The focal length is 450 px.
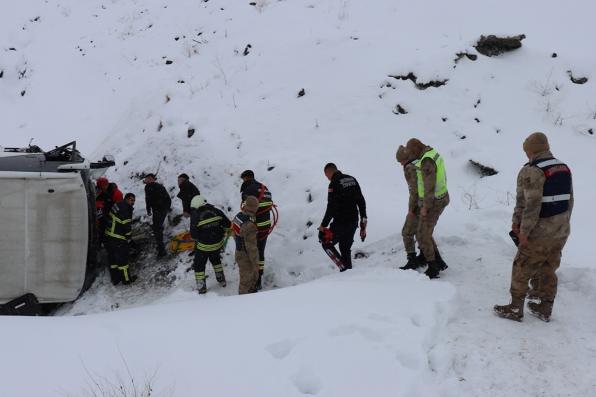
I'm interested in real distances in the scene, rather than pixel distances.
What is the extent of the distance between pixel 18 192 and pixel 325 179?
17.2 feet

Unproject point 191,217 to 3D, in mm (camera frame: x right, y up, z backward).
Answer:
(-1811, -331, -7611)

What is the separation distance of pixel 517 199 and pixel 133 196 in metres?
6.36

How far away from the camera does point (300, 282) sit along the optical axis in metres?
7.68

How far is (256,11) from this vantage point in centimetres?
1486

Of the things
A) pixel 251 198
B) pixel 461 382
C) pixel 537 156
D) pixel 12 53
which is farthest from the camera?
pixel 12 53

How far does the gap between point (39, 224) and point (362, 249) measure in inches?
207

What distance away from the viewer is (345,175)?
22.8 ft

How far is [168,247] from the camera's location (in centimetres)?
902

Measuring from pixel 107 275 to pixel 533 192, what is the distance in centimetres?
746

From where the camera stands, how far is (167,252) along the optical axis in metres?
8.92

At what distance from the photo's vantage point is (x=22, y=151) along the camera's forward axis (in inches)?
323

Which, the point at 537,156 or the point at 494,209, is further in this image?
the point at 494,209

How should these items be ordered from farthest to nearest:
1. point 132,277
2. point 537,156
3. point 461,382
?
point 132,277
point 537,156
point 461,382

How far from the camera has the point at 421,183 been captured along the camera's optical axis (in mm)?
6011

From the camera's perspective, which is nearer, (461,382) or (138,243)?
(461,382)

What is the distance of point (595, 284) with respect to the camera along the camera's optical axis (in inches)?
216

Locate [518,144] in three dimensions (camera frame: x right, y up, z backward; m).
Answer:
(4.62, 1.12, -9.65)

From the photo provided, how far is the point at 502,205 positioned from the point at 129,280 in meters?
6.86

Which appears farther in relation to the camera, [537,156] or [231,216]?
[231,216]

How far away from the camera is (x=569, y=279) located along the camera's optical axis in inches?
229

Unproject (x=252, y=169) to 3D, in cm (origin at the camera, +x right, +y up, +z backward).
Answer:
(-94, 61, -934)

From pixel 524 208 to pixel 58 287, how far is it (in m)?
6.92
